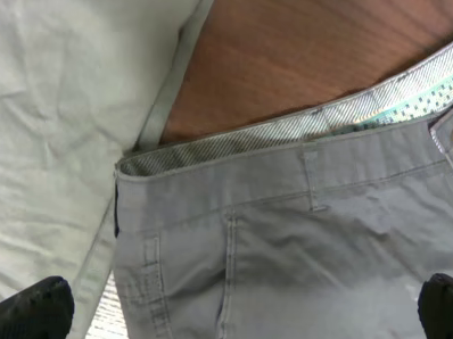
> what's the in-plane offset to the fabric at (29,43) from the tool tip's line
Aiming the tool tip at the fabric at (29,43) without moving forward requires 137 mm to the left and 39 mm up.
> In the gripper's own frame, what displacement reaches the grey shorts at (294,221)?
Measured from the fingertips in the end effector's frame, the grey shorts at (294,221) lie 34 mm to the right, 85 mm down and 155 mm forward.
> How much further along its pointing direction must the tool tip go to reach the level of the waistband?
Measured along the approach axis, the fingertips are short of the waistband by 172 mm.
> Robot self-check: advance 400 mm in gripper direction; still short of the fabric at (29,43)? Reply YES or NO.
NO
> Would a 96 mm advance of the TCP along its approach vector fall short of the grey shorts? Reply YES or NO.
YES
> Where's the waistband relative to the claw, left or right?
The side of the gripper that the waistband is on is the right.
